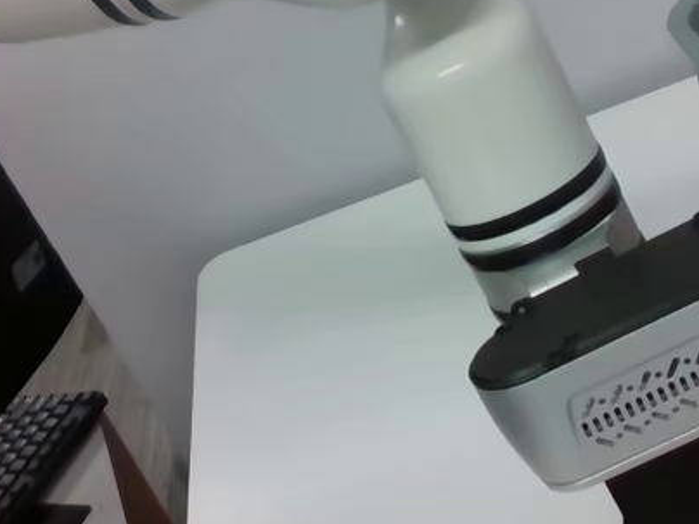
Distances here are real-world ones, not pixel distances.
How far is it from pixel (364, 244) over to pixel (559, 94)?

Roughly 0.42m.

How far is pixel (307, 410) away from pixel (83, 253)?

Roughly 0.32m.

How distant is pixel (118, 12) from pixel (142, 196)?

Roughly 0.48m.

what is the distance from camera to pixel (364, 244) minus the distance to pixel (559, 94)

Roughly 0.41m.

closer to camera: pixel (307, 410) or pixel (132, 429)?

Pixel (307, 410).

